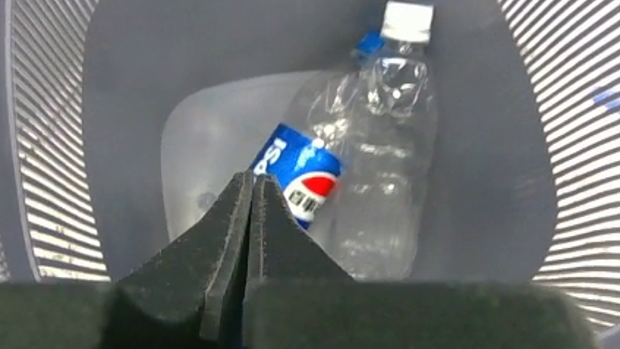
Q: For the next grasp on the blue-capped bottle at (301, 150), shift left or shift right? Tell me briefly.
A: Relative to the gripper, the blue-capped bottle at (301, 150) is on the right.
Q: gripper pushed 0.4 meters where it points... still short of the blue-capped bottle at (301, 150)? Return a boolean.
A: false
